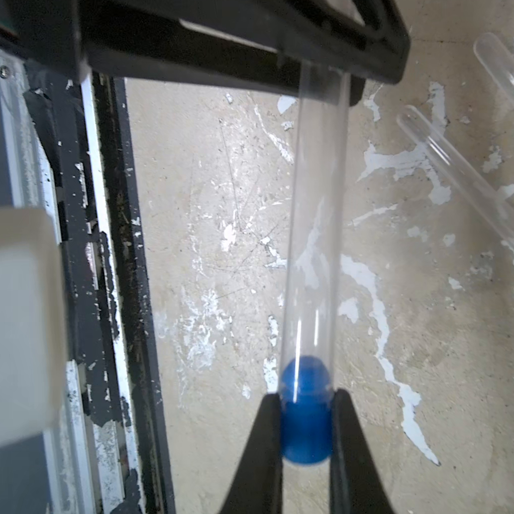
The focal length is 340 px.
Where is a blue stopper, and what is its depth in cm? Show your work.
Pixel: (307, 423)
Edge pixels: (282, 410), (330, 410)
Size in the image = 330 - 282 = 48 px
Physical size: about 1.2 cm
Distance = focal length * physical size / size in the image = 340 * 1.2 / 48 = 8.5 cm
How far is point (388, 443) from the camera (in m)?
0.23
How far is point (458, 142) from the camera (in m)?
0.21
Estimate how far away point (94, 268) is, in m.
0.27
